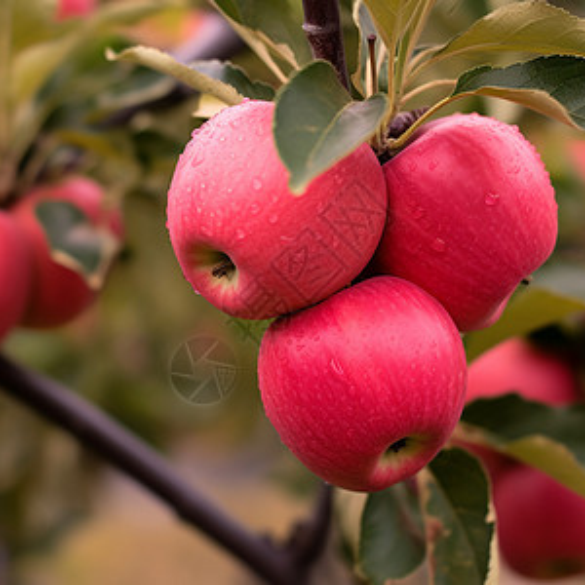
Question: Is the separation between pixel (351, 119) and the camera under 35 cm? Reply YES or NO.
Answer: NO

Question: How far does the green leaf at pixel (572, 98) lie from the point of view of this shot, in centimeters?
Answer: Approximately 52.2 cm.

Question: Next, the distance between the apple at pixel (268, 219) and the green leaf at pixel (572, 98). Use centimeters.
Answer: Around 11.9 cm, point to point.

